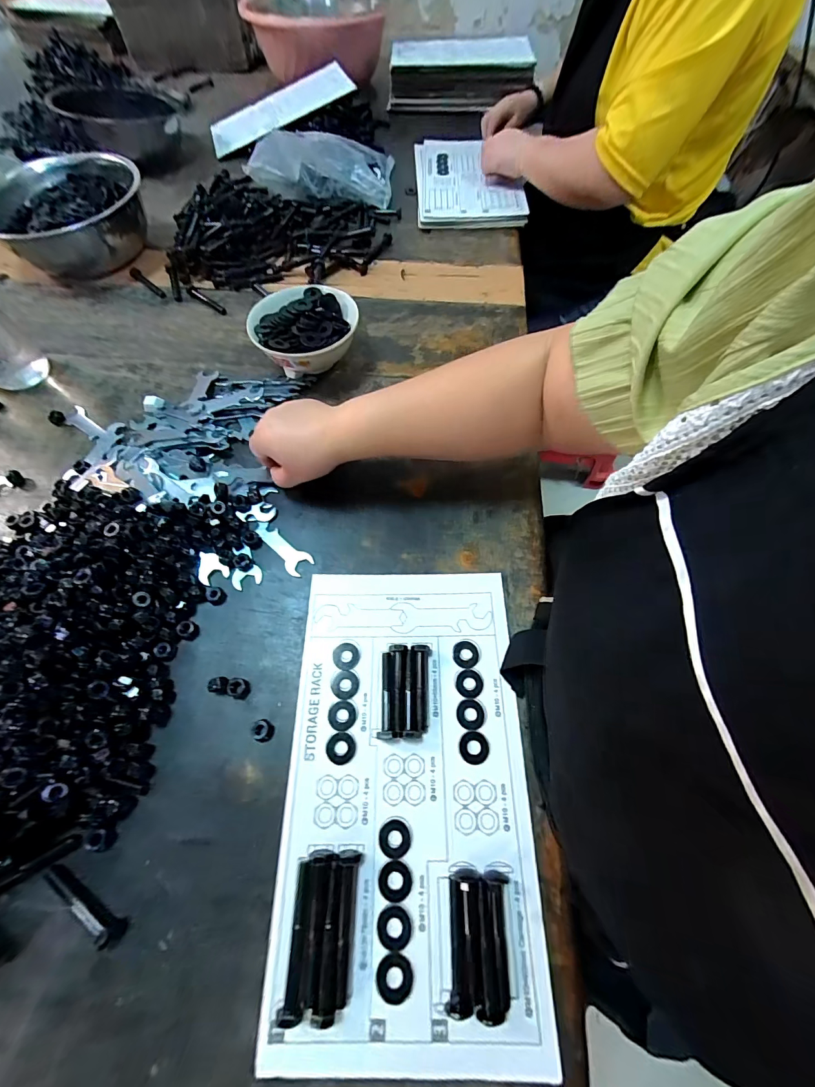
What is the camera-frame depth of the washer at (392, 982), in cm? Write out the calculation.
Edges: (394, 952), (394, 1005)
True size across the view ≈ 3.6 cm
Size in the image = 1005 − 952 = 53 px
Focal length ≈ 380 px
Depth = focal length × true size / size in the image = 380 × 3.6 / 53 = 25.8 cm
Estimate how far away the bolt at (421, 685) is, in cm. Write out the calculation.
Edges: (420, 644), (420, 736)
True size across the view ≈ 8.1 cm
Size in the image = 736 − 644 = 92 px
Depth = focal length × true size / size in the image = 380 × 8.1 / 92 = 33.5 cm
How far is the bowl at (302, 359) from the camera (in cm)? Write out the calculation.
Edges: (245, 325), (358, 324)
True size across the view ≈ 15.0 cm
Size in the image = √((358 − 245)² + (325 − 324)²) = 113 px
Depth = focal length × true size / size in the image = 380 × 15.0 / 113 = 50.4 cm
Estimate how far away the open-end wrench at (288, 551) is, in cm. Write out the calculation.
Edges: (257, 527), (300, 575)
True size across the view ≈ 6.9 cm
Size in the image = √((300 − 257)² + (575 − 527)²) = 64 px
Depth = focal length × true size / size in the image = 380 × 6.9 / 64 = 41.0 cm
